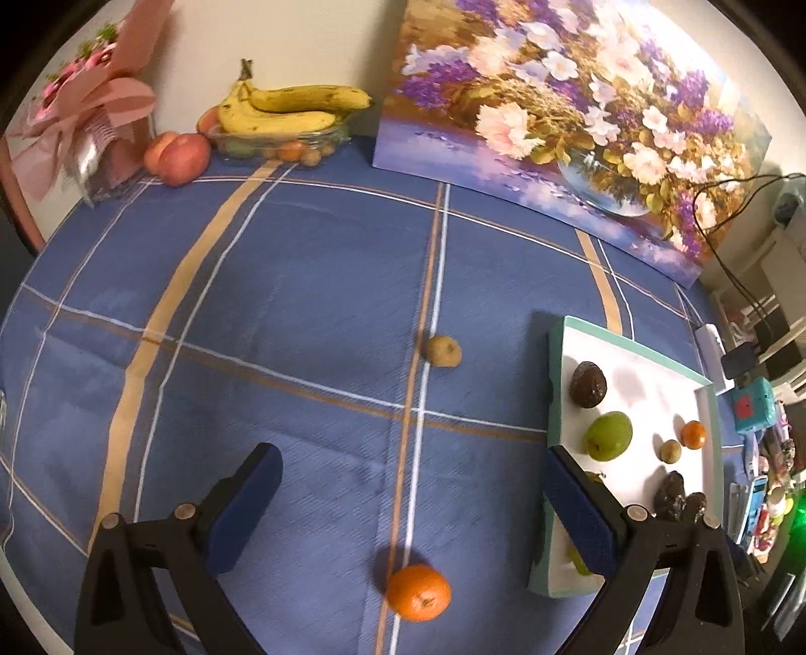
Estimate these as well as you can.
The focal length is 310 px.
Question: Would the round orange at pixel column 418, row 592 take up less of the picture if it were relocated to the small knobbly tan fruit at pixel column 443, row 351's position? Return JSON.
Answer: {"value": "yes"}

Question: Suppose scene points in front of the lens get negative z values. Which object's z is the maximum of the two, the round orange at pixel column 418, row 592 or the small knobbly tan fruit at pixel column 443, row 351? Return JSON.
Answer: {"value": "the round orange"}

